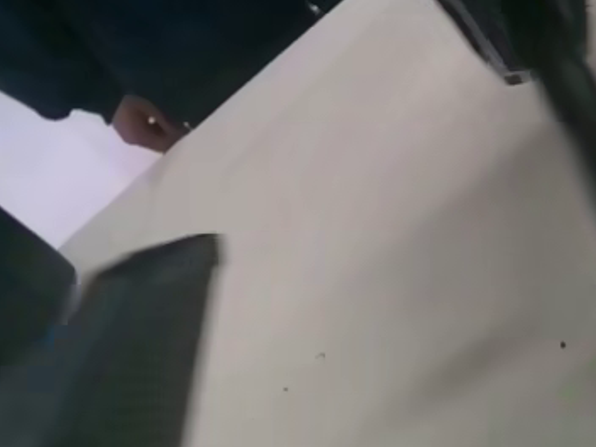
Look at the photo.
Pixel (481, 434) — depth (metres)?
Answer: 0.182 m
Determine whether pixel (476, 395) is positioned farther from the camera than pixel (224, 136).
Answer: nope
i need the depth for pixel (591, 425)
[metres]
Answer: 0.159 m
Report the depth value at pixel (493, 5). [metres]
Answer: 0.127 m
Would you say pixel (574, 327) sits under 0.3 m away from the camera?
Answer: yep
